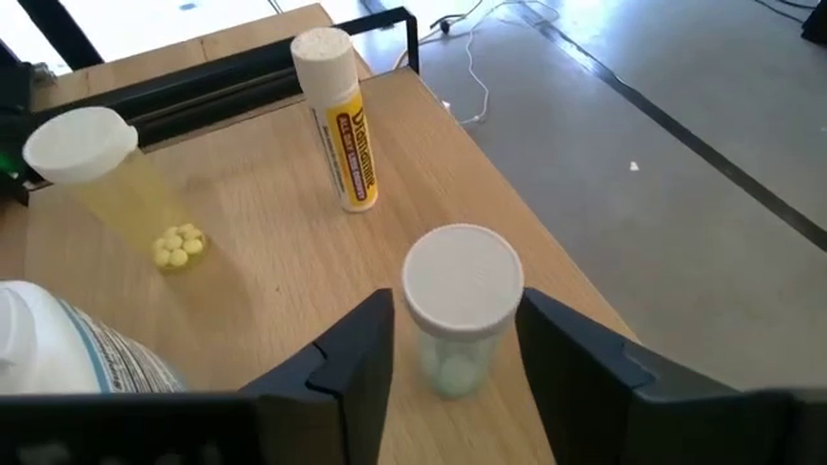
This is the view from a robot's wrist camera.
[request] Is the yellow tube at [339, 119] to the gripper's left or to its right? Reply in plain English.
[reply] In this image, the yellow tube at [339, 119] sits on the gripper's left.
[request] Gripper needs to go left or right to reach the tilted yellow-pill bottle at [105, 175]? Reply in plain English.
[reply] To reach the tilted yellow-pill bottle at [105, 175], the hand has to go left.
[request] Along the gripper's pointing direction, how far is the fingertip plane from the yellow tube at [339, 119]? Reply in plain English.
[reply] The axial distance from the jaws to the yellow tube at [339, 119] is 48 mm.
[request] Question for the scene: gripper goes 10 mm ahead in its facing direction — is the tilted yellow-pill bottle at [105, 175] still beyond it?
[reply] yes
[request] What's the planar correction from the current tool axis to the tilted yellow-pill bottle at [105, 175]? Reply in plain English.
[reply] In the tool frame, pointing the fingers straight at the tilted yellow-pill bottle at [105, 175] calls for a shift of 103 mm to the left and 29 mm up.
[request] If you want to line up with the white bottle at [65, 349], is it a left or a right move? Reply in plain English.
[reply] Relative to the end effector, the white bottle at [65, 349] falls on the left.
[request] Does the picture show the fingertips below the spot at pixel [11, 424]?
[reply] No.
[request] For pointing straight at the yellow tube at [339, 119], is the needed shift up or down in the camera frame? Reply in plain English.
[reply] In image space, the end effector points at the yellow tube at [339, 119] after moving up.
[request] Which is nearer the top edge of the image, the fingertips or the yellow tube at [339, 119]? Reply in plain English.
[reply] The yellow tube at [339, 119] is nearer the top of the image than the fingertips.
